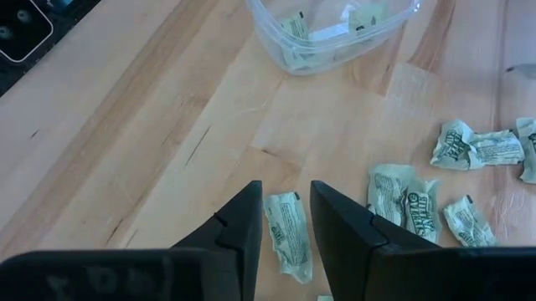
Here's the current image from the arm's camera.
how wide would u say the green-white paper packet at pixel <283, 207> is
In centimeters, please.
Best guess: 2.4 centimeters.
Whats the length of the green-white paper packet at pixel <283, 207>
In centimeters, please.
Somewhere around 5.8 centimeters.
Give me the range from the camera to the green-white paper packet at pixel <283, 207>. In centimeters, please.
18.8 centimeters or so.
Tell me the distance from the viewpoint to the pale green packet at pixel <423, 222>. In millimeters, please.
189 millimeters or so.
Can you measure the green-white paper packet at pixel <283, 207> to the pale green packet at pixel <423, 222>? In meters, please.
approx 0.098 meters
